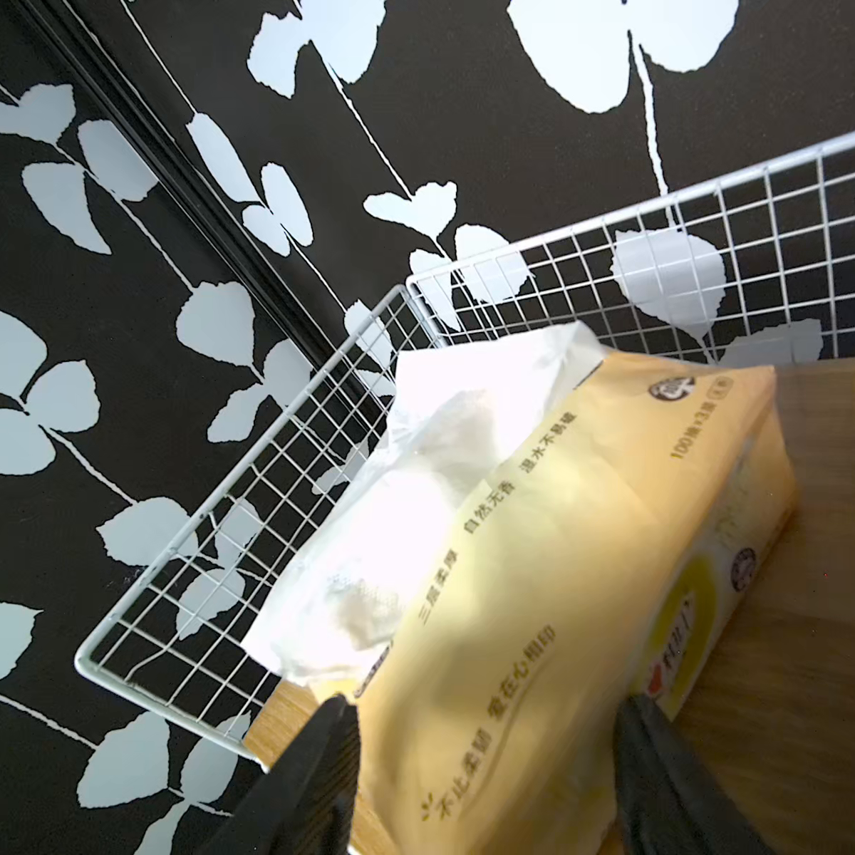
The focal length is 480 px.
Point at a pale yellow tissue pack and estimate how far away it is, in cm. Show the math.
Pixel: (612, 539)
Opposite edges: (451, 531), (696, 676)
Size in pixels = √((696 − 451)² + (676 − 531)²) = 285 px
True size ≈ 6.4 cm
Distance = focal length × true size / size in pixels = 480 × 6.4 / 285 = 10.8 cm
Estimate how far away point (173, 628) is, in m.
0.584
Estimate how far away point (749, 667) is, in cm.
11.6
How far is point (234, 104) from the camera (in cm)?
45.7
